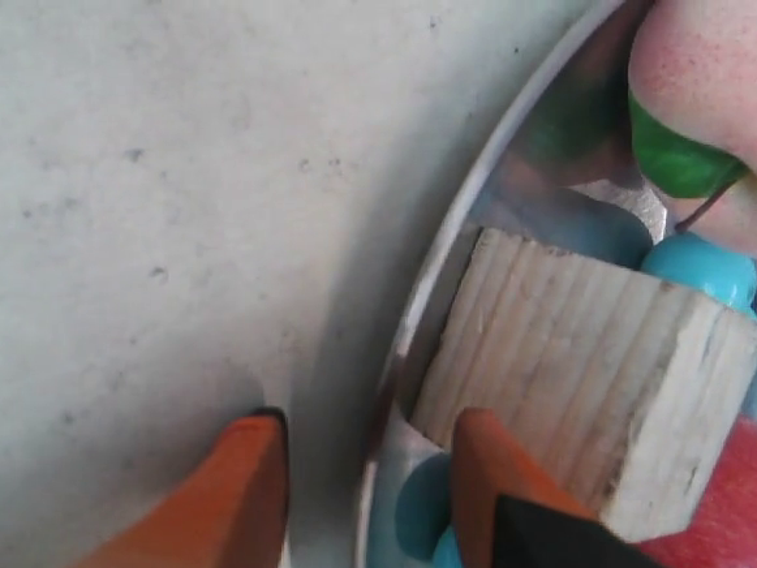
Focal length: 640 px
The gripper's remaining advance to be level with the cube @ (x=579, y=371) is nine millimetres.
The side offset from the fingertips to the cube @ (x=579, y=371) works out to thirty-nine millimetres right.
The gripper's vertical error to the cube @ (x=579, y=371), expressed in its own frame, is thirteen millimetres up.
